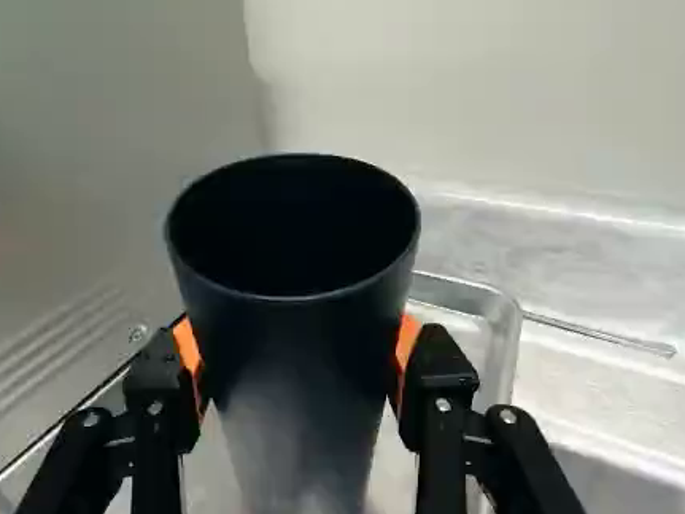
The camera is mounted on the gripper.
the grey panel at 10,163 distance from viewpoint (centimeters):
16.0
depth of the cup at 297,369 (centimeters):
10.0
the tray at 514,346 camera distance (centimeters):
28.4
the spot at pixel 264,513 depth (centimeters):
16.5
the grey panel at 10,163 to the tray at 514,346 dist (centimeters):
32.1
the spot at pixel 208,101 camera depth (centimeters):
26.5
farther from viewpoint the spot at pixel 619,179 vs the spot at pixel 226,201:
spot at pixel 619,179
